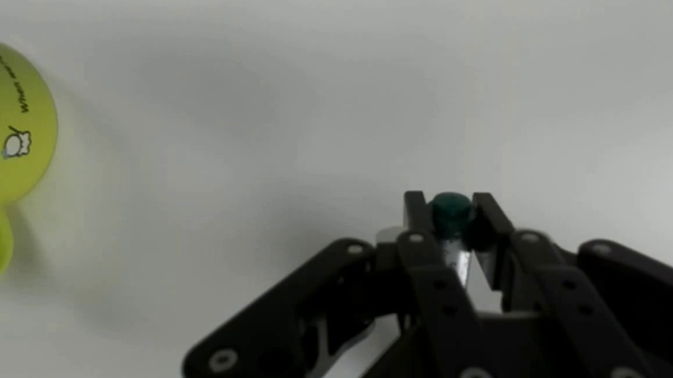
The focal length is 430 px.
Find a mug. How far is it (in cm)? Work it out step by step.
Location: (27, 104)
Edge pixels: (28, 61), (28, 191)
Span in pixels = 191 − 61 = 130 px
Physical span ≈ 6.0 cm
Distance from the camera = focal length × physical span / span in pixels = 430 × 6.0 / 130 = 19.8 cm
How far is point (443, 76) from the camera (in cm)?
20.3
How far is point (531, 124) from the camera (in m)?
0.206
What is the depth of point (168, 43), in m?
0.199
